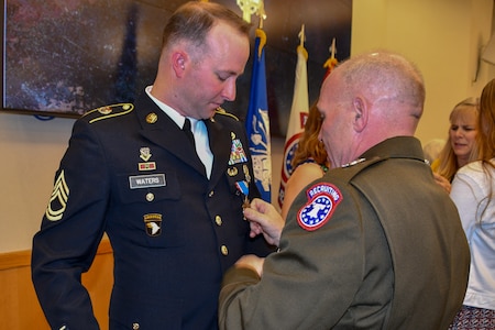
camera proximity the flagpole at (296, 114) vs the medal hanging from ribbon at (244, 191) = medal hanging from ribbon
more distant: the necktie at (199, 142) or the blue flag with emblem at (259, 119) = blue flag with emblem
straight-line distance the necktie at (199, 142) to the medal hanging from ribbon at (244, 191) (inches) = 5.9
